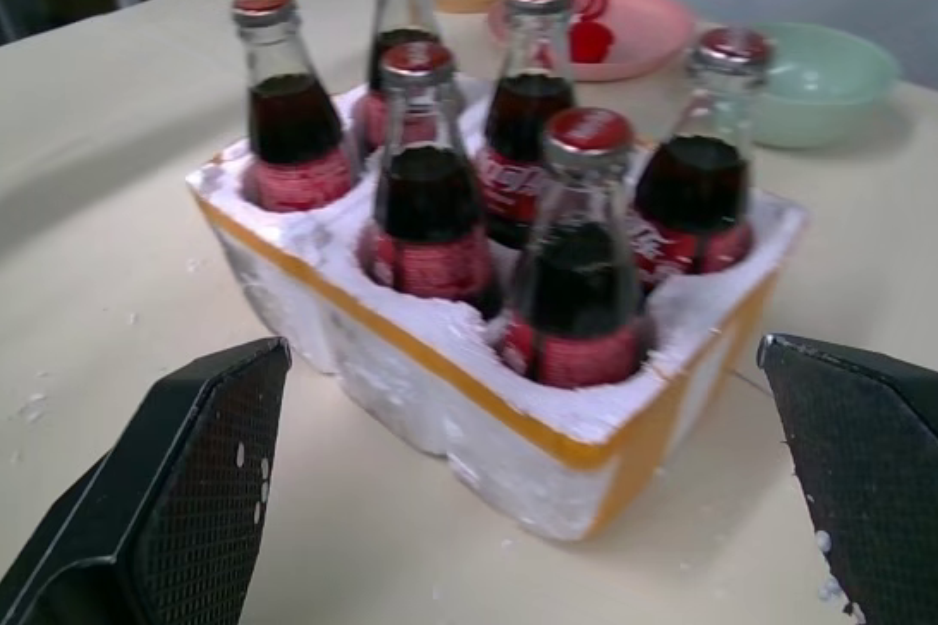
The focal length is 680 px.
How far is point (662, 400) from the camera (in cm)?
24.6
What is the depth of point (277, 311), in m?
0.35
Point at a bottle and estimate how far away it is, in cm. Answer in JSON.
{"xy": [579, 332], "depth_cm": 22.9}
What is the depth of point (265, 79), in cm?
29.9
